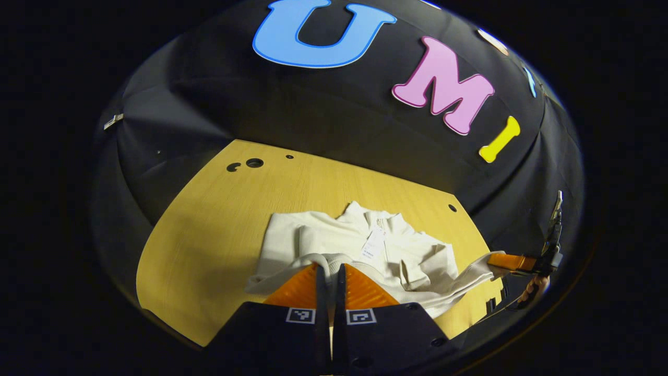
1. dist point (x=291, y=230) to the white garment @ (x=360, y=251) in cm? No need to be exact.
About 15 cm.
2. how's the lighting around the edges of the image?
very dark, almost black
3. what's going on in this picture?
a gripper with orange fingers is at a wooden table with a crumpled off-white garment on it, in front of a dark backdrop with big colorful letters.
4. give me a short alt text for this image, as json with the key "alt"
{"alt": "fisheye view of a gripper with orange fingers over a white garment on a wooden table, with colorful letters on a dark backdrop"}
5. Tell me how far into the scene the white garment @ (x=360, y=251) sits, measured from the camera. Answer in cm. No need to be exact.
About 32 cm.
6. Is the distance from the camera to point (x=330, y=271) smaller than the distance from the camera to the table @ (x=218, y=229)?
Yes.
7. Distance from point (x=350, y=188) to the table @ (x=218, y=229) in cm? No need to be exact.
About 39 cm.
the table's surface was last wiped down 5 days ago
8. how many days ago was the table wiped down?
5 days ago
